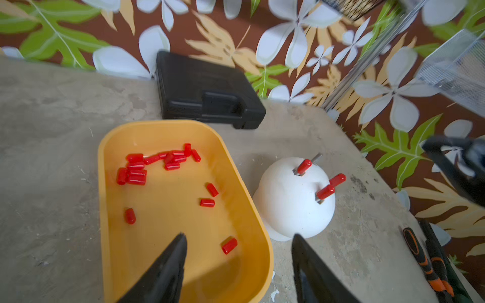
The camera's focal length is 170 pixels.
> Please give the horizontal and the vertical move that line up the jaws with the black case at pixel (206,92).
A: right 7.3 cm and down 2.6 cm B: left 7.3 cm and down 2.6 cm C: right 7.3 cm and up 2.6 cm D: left 7.3 cm and up 2.6 cm
D: left 7.3 cm and up 2.6 cm
> The gripper needs to line up with the yellow tray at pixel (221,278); what side-to-side move does that take?
A: right 2.5 cm B: left 2.5 cm
B: left 2.5 cm
> From the gripper's perspective, how far above or below its aim is the yellow tray?
A: down 15.2 cm B: up 15.2 cm
A: down 15.2 cm
> From the tips of the fingers, how far forward along the approach axis is the black case at pixel (206,92)?
A: 18.2 cm B: 30.7 cm C: 52.0 cm
B: 30.7 cm
> Depth to the yellow tray, please.
A: 47.1 cm B: 215.2 cm C: 100.7 cm D: 22.0 cm
D: 22.0 cm
